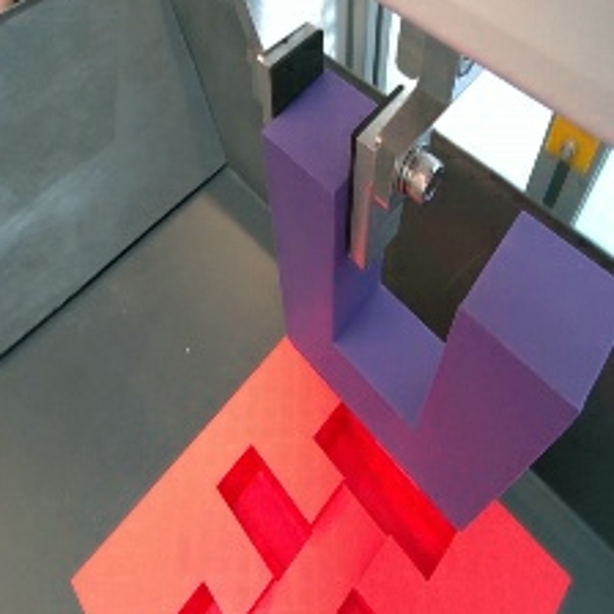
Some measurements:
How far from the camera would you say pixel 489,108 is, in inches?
approx. 13.3 in

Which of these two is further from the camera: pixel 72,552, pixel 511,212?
pixel 72,552

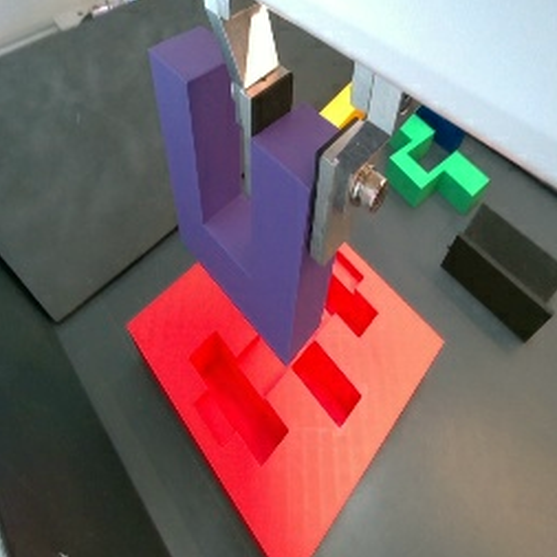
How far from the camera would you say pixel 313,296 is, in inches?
approx. 7.0 in

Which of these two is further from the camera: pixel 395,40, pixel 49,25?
pixel 49,25

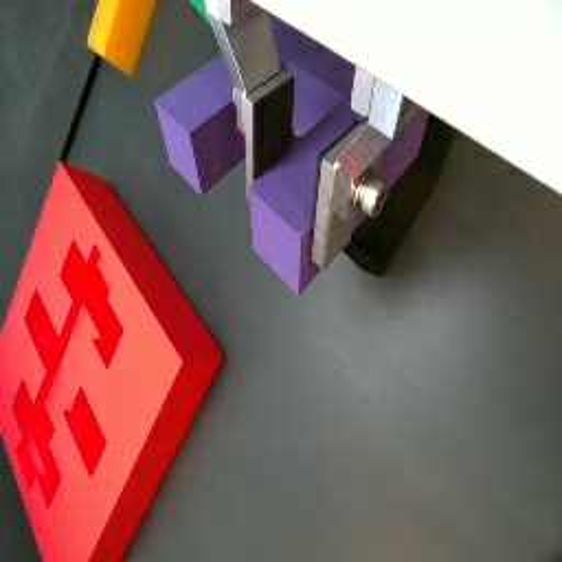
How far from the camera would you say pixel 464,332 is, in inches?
approx. 8.3 in

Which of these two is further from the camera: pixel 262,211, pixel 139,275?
pixel 139,275

